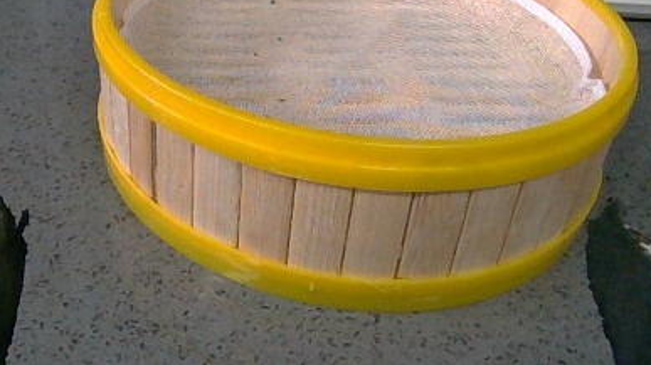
Query: How far apart are the fingertips and the yellow-rimmed wooden steamer basket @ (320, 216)? Give it in cm. No need to be exact.
Result: 11 cm
